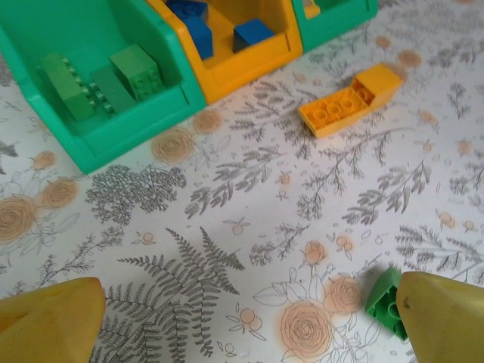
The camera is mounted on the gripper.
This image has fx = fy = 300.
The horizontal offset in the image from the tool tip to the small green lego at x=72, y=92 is 15.7 centimeters left.
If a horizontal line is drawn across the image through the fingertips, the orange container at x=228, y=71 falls above it.
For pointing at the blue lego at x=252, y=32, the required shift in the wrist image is up.
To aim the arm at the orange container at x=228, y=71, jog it 1.8 centimeters left and 4.5 centimeters up.
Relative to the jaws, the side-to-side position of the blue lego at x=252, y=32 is 0.6 centimeters right.
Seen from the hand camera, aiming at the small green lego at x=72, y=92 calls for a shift up.
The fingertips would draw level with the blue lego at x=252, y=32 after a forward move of 27.4 centimeters.
